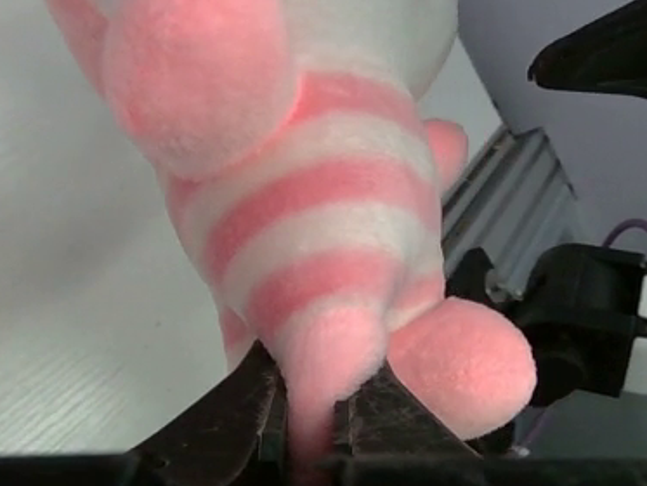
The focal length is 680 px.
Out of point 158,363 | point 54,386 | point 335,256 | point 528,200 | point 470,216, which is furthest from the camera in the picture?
point 528,200

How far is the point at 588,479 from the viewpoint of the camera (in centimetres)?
3.2

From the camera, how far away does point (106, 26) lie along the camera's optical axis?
4.83 inches

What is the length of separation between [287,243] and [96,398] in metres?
0.230

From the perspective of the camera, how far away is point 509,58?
663mm

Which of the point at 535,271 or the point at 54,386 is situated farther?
the point at 535,271

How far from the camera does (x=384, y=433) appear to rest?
0.083 metres

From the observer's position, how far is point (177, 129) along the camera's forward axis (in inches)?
4.65

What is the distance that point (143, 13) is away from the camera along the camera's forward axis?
114 mm

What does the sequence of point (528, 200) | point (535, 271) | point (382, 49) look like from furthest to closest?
point (528, 200), point (535, 271), point (382, 49)

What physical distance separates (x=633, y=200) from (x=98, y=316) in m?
0.557

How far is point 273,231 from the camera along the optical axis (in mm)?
118

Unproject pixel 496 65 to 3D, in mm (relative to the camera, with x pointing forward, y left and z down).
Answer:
(672, -173, -177)

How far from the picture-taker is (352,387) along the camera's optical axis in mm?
99

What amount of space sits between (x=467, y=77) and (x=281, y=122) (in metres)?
0.532

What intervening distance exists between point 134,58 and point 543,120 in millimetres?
627

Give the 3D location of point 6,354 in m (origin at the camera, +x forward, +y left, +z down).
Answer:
(0.290, 0.134, 0.047)

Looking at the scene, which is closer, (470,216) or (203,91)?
(203,91)

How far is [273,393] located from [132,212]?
267mm

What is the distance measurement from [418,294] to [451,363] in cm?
1.5

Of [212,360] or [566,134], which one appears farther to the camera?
[566,134]

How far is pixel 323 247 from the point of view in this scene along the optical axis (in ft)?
0.380

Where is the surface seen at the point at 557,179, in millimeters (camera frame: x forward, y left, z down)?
(692, -242, -65)
